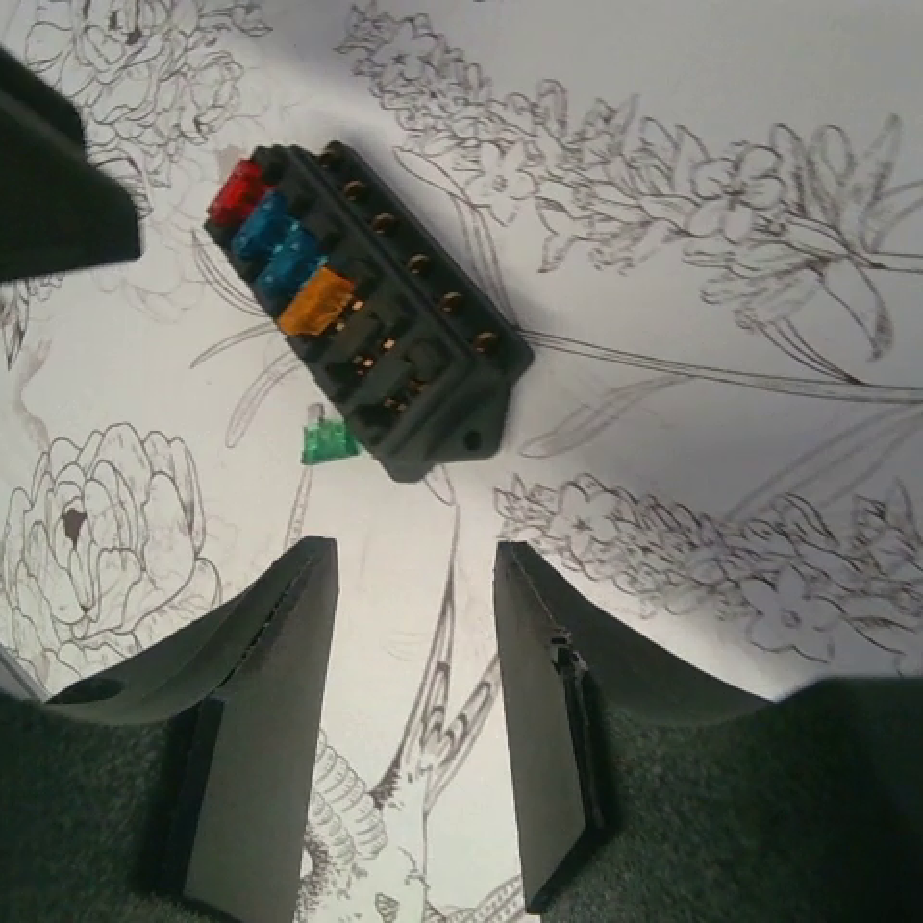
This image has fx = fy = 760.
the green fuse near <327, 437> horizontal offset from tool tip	2.4 cm left
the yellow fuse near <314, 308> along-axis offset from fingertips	7.1 cm
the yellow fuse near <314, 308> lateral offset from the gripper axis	2.2 cm left
